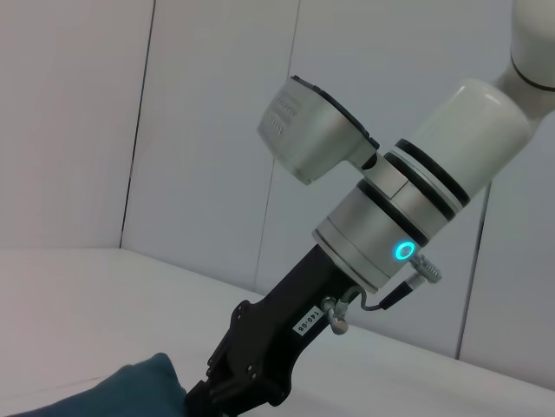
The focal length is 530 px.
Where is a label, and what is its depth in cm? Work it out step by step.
Position in the image: (315, 314)
Edge pixels: (297, 332), (320, 309)
Size in the image = sqrt((320 - 297)^2 + (332 - 309)^2) = 33 px
True size ≈ 2.4 cm
Distance = focal length * true size / size in the image = 530 * 2.4 / 33 = 38.5 cm
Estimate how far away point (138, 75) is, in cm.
120.6
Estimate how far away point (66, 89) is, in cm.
107.5
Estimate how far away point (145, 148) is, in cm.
121.0
